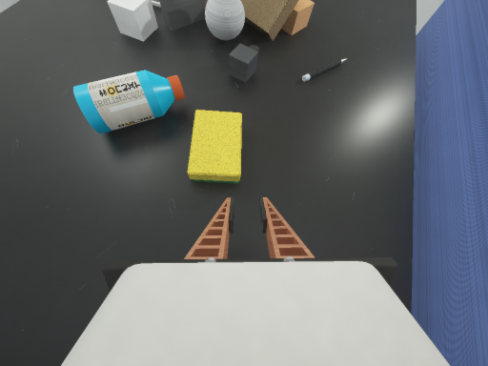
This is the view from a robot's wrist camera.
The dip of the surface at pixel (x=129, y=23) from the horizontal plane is 90°.
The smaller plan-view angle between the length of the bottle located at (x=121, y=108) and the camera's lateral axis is 26°.
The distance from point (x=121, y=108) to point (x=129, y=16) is 0.194 m.
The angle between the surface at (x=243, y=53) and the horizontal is 0°.
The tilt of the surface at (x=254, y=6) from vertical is 47°.
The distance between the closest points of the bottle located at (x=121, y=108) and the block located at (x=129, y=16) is 0.126 m.
